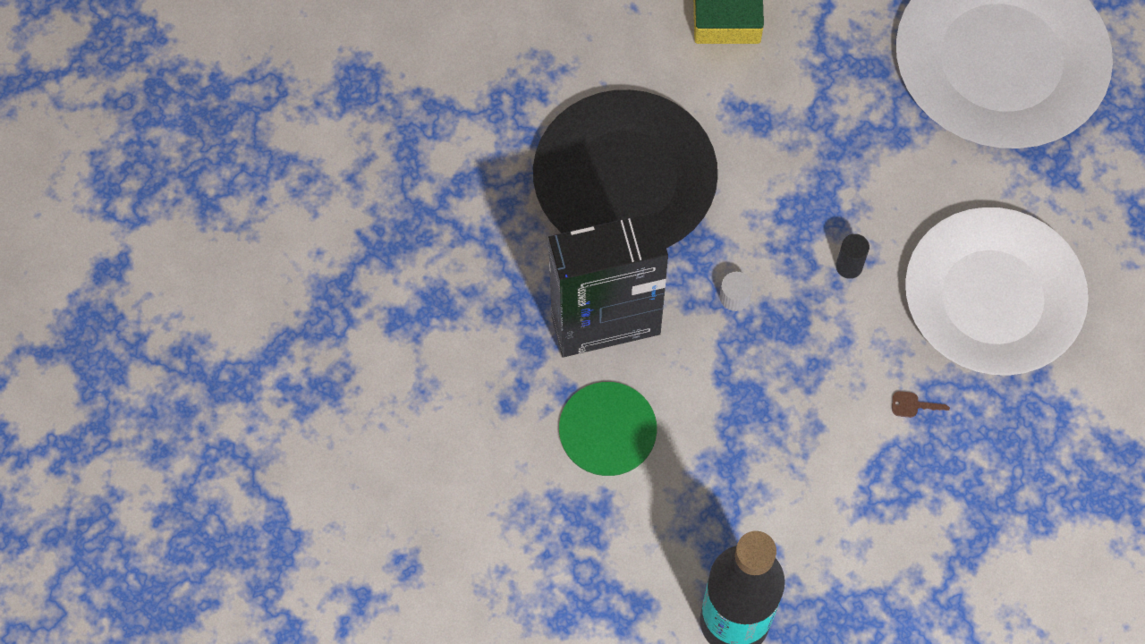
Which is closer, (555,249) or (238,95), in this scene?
(555,249)

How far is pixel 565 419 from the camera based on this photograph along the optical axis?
5.773ft

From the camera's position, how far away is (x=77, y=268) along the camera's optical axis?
71.69 inches

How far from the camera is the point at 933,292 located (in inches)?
70.80

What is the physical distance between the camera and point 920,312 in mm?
1781

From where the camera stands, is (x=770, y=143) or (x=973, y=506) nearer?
(x=973, y=506)

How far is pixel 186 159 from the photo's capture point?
1.862 meters

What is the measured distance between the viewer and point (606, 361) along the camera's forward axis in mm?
1784

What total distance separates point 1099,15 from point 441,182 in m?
0.652

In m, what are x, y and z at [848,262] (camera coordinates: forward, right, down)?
(1.781, 0.249, -0.054)

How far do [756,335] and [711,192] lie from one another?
142 millimetres

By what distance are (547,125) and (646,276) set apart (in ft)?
0.904

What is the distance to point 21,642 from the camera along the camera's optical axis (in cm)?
169.3

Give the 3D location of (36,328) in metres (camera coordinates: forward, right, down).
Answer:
(1.799, -0.488, 0.006)

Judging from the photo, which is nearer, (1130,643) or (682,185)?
(1130,643)

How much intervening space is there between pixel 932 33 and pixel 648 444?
0.498m

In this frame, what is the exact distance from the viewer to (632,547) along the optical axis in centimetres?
172.0
